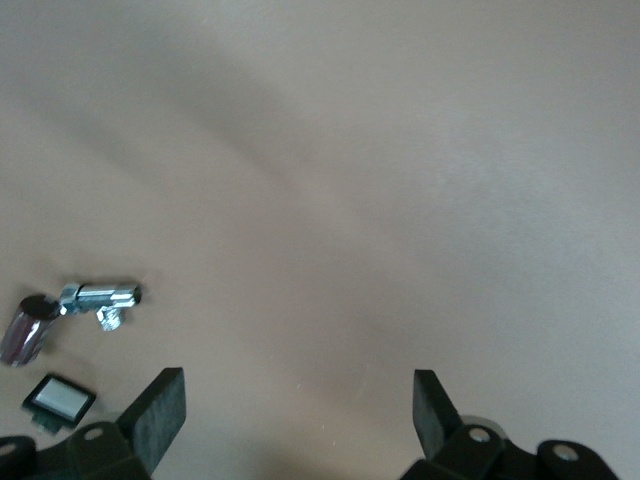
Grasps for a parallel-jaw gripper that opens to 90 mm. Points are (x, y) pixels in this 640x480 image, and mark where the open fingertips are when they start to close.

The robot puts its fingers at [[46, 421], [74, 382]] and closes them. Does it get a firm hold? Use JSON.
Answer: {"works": true}

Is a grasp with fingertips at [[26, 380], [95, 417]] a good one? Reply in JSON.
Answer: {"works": true}

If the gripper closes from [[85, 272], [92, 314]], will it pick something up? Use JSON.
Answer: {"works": true}

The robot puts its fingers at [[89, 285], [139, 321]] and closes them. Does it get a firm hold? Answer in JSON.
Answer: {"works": false, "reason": "finger_hits_object"}

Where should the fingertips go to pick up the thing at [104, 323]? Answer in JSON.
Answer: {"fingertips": [[99, 263], [127, 339]]}

